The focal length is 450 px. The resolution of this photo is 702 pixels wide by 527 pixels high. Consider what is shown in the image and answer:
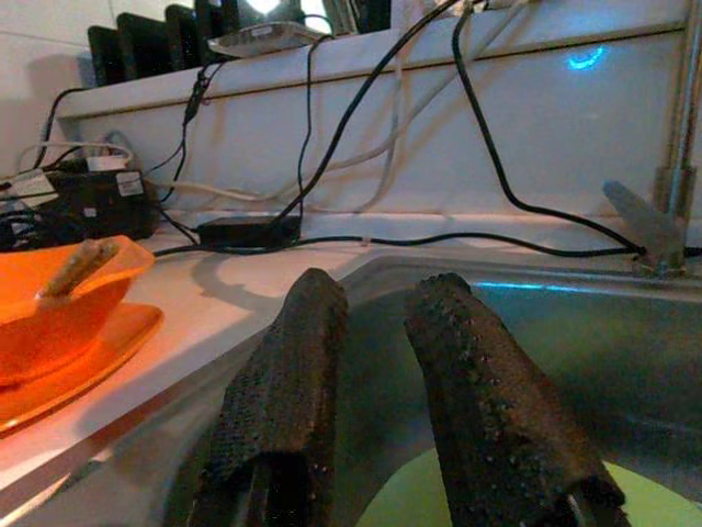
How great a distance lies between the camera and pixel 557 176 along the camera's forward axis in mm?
422

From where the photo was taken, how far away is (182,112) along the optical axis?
0.64 meters

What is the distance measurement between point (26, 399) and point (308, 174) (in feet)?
1.24

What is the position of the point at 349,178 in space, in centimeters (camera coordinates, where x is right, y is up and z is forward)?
(-0.1, 9.8, 53.4)

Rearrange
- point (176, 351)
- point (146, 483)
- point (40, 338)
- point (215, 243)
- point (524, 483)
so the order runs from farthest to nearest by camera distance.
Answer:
point (215, 243), point (176, 351), point (40, 338), point (146, 483), point (524, 483)

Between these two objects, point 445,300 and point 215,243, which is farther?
point 215,243

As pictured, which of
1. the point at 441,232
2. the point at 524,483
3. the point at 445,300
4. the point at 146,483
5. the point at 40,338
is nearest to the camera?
the point at 524,483

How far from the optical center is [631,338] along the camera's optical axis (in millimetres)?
362

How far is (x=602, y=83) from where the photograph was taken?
383mm

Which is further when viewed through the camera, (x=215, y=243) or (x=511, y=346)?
(x=215, y=243)

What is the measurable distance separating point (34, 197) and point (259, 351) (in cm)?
71.3

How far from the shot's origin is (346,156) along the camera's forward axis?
20.47 inches

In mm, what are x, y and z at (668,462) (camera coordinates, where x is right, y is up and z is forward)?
(266, -170, 364)

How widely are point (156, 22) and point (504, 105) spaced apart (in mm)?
620

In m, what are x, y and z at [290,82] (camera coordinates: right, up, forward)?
(-0.073, 0.213, 0.527)

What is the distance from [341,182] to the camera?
0.54 metres

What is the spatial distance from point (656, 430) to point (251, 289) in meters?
0.38

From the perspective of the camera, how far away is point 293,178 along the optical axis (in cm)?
56.5

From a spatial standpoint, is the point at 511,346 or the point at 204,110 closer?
the point at 511,346

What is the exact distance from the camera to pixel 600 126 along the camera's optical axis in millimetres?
394

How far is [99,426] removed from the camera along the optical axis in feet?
0.74

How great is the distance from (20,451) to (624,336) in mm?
419

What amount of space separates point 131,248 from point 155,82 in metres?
0.40
